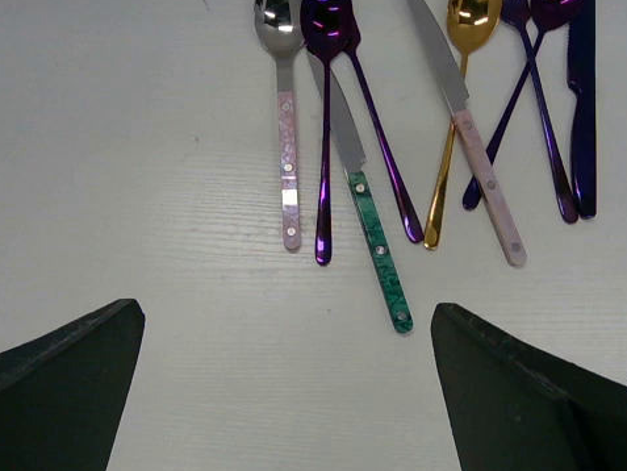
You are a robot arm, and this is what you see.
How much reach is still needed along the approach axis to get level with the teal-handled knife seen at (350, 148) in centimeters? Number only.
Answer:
21.1
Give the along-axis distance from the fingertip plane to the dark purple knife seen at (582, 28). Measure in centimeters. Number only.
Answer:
29.0
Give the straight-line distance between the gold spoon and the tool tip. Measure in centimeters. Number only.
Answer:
31.5
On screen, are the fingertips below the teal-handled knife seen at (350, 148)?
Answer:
Yes.
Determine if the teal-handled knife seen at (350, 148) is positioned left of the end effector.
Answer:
No.
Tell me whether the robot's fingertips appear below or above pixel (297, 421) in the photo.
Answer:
Above.
